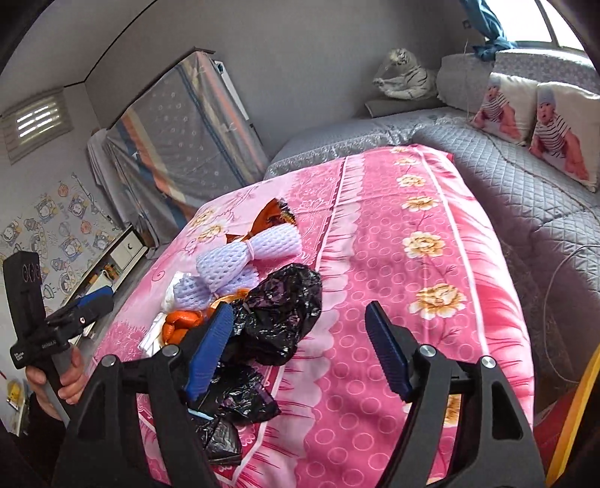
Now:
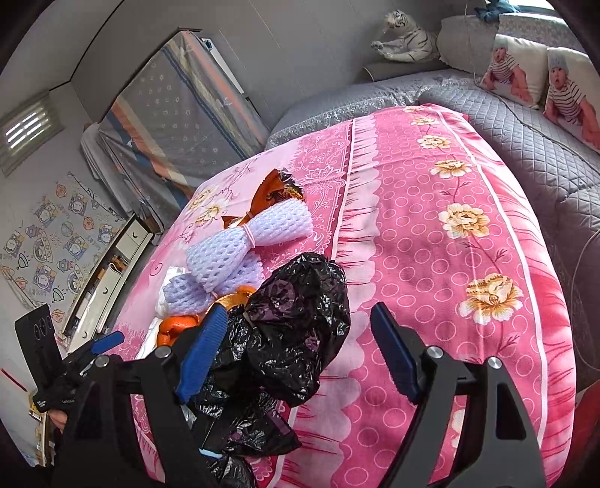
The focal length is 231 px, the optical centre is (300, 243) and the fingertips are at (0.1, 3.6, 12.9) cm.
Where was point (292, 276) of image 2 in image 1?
[283, 276]
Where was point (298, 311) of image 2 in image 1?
[285, 301]
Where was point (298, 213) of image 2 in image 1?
[291, 235]
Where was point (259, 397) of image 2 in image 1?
[249, 373]
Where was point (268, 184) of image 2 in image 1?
[267, 210]
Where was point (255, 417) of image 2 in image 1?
[245, 388]
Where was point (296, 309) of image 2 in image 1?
[284, 299]
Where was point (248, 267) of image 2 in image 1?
[246, 276]
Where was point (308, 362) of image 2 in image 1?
[289, 333]
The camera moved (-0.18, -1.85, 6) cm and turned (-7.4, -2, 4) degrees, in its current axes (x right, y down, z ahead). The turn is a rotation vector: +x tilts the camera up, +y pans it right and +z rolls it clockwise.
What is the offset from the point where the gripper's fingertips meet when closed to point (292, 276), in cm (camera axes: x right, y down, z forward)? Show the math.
Same point in image 1: (283, 276)
Lens distortion: small
Without the rotation = (283, 276) rotated by (7.4, 2, -4) degrees = (293, 247)
Parallax in y = 247 - 276 = -29 px
Pixels from centre = 247 - 243 = 4 px
Depth = (focal length · move down - pixels from centre · move ahead) / parallax = (231 · (-1.85) - 4 · 6) / (-29) = (-427.35 - 24) / (-29) = -451.35 / (-29) = 15.6 cm
Right of the camera = (x - centre x) · depth / focal length = (292 - 300) · 15.6 / 231 = -0.5 cm
Down from the camera = (y - centre y) · depth / focal length = (276 - 243) · 15.6 / 231 = 2.2 cm
From the fingertips = (right, down, depth) - fingertips = (-0.5, 2.2, 15.6) - (0.1, 3.6, 12.9) = (-0.6, -1.4, 2.7) cm
Would closing now pinch that exact spot? no
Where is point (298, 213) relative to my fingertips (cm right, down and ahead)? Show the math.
Same point in image 1: (291, 235)
Lens distortion: small
Without the rotation = (291, 235) rotated by (7.4, 2, -4) degrees = (297, 205)
Parallax in y = 205 - 213 = -8 px, too small to triangulate
Depth ≈ 25.8 cm
Right of the camera = (x - centre x) · depth / focal length = (298 - 300) · 25.8 / 231 = -0.2 cm
Down from the camera = (y - centre y) · depth / focal length = (213 - 243) · 25.8 / 231 = -3.4 cm
From the fingertips = (right, down, depth) - fingertips = (-0.2, -3.4, 25.8) - (0.1, 3.6, 12.9) = (-0.3, -7.0, 12.9) cm
Would closing now pinch that exact spot? no
